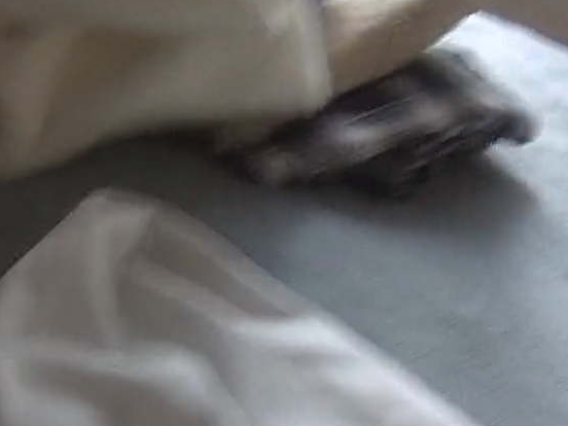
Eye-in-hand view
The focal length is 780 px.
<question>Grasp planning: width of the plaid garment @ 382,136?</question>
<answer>Approximately 7.2 centimetres</answer>
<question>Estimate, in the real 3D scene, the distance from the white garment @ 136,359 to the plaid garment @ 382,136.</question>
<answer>Approximately 23.8 centimetres</answer>
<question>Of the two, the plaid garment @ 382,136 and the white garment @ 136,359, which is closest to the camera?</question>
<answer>The white garment</answer>
